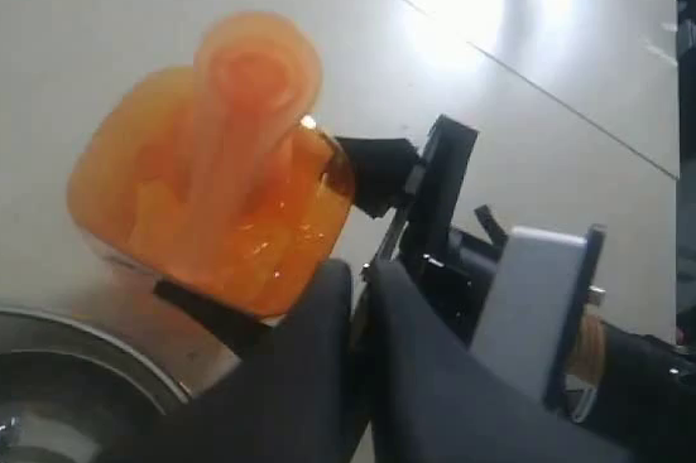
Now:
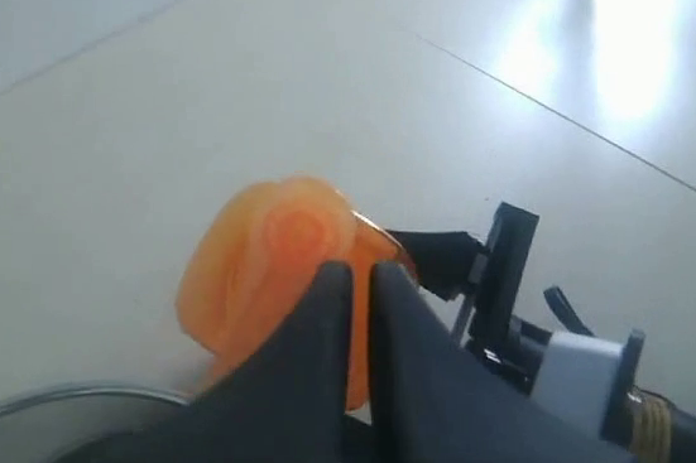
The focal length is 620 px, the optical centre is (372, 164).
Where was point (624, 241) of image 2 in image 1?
[535, 175]
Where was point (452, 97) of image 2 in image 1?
[372, 22]
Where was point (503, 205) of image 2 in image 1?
[441, 117]
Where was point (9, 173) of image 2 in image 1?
out of view
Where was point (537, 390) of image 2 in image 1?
[489, 297]
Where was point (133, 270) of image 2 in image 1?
[8, 186]
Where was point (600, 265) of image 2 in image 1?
[512, 197]
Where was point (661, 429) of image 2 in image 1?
[595, 342]
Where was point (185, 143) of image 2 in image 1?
[71, 47]
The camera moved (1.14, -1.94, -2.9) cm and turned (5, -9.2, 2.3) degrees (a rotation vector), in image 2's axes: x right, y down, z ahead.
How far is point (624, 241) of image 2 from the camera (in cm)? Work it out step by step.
Same point in image 1: (535, 175)
Lens distortion: small
Without the rotation = (535, 175) rotated by (-5, 9.2, -2.3) degrees = (650, 223)
Shift in x = 650 - 624 = 26 px
Pixels from centre = 650 - 372 = 278 px
Depth = (focal length * move right - pixels from centre * move ahead) / shift = (620 * 1.14 - 278 * (-2.9)) / 26 = (706.8 - (-806.2)) / 26 = 1513 / 26 = 58.2 cm
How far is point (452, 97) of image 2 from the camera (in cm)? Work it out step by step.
Same point in image 1: (372, 22)
Lens distortion: small
Without the rotation = (372, 22) rotated by (-5, 9.2, -2.3) degrees = (467, 75)
Shift in y = 75 - 97 = -22 px
Pixels from centre = 75 - 164 = -89 px
Depth = (focal length * move down - pixels from centre * move ahead) / shift = (620 * (-1.94) - (-89) * (-2.9)) / (-22) = (-1202.8 - 258.1) / (-22) = -1460.9 / (-22) = 66.4 cm
